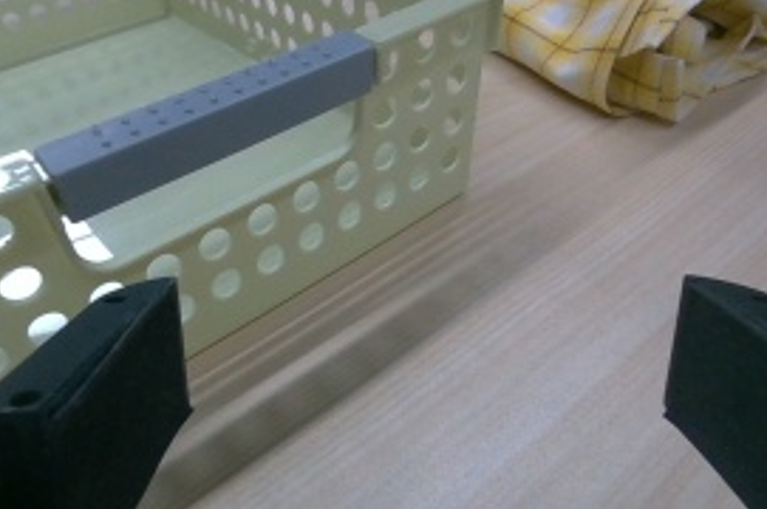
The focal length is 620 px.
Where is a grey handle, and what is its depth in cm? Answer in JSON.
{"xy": [148, 145], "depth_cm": 12.1}
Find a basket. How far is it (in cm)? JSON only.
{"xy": [38, 114], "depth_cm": 30.3}
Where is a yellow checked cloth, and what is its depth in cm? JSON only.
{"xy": [658, 12], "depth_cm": 24.2}
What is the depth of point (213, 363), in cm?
18.2
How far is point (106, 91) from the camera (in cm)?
31.7
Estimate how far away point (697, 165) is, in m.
0.243
